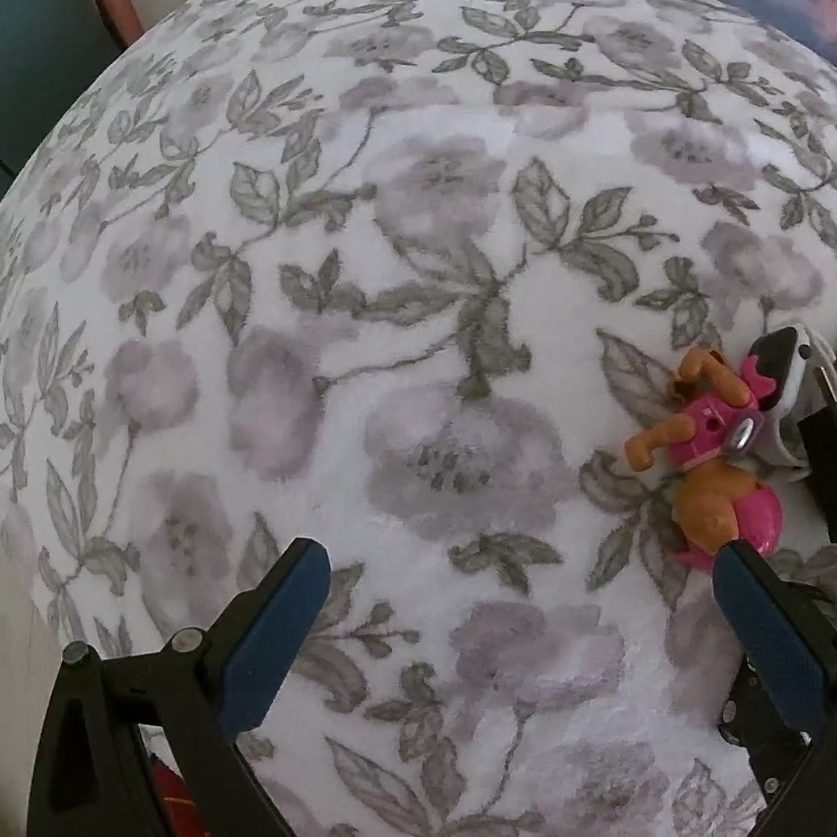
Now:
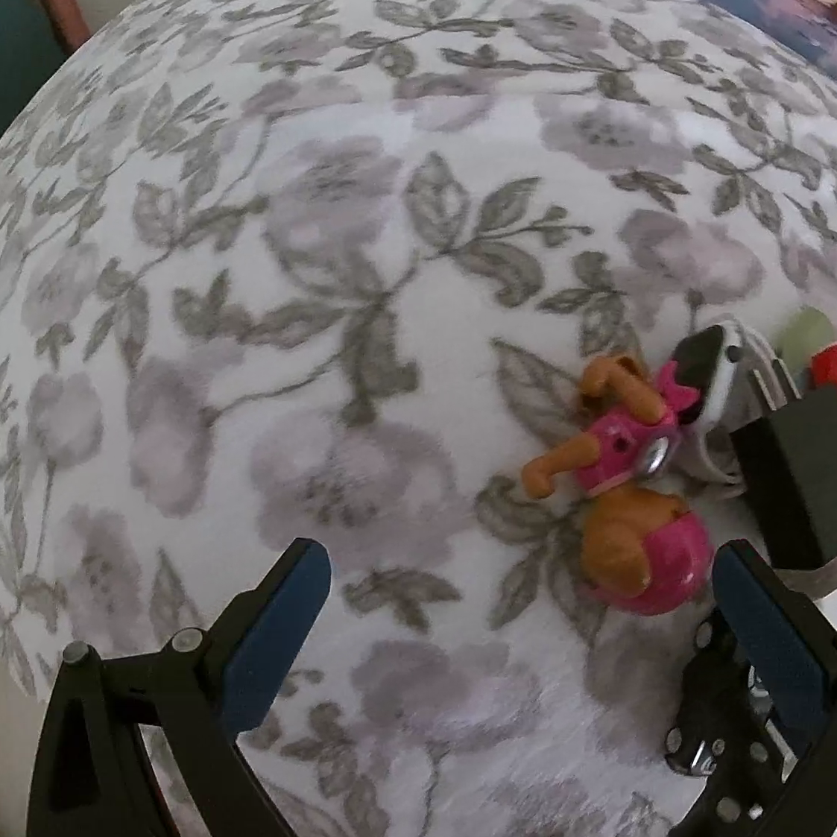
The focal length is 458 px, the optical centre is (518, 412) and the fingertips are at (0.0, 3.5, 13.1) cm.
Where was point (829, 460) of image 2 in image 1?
out of view
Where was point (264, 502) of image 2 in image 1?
[375, 468]
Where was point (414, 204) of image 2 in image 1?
[520, 203]
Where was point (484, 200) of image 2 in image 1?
[585, 205]
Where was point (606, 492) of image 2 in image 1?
[697, 466]
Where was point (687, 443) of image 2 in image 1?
[766, 426]
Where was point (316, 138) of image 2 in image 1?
[419, 134]
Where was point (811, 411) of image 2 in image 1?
out of view
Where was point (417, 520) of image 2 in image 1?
[525, 488]
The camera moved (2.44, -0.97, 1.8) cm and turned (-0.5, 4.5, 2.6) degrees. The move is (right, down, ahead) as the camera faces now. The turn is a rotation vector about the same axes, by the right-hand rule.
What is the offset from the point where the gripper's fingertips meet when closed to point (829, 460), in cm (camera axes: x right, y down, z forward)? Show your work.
Same point in image 1: out of view, so can't triangulate
Depth by eye ≈ 11.8 cm
Right of the camera ≈ 9.7 cm
Down from the camera ≈ 1.5 cm
Offset = (right, down, depth) − fingertips = (9.7, 1.5, 11.8) − (0.0, 3.5, 13.1) = (9.7, -2.0, -1.3) cm
Between the fingers? no
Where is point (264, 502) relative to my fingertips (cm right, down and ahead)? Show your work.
Same point in image 1: (375, 468)
Lens distortion: too large to triangulate
Depth by eye ≈ 14.0 cm
Right of the camera ≈ -8.8 cm
Down from the camera ≈ 3.2 cm
Offset = (right, down, depth) − fingertips = (-8.8, 3.2, 14.0) − (0.0, 3.5, 13.1) = (-8.8, -0.3, 0.9) cm
Between the fingers? no
